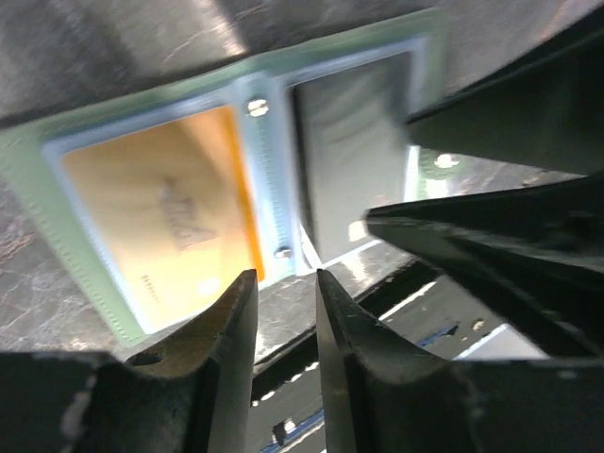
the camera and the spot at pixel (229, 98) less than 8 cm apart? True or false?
false

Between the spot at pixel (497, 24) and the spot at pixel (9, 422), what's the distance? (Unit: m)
~0.201 m

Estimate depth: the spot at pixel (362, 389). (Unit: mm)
~55 mm

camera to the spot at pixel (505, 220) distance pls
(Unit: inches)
~3.9 in

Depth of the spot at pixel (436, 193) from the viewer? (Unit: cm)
~21.3 cm

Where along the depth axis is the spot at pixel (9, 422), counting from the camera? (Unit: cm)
~3.0 cm

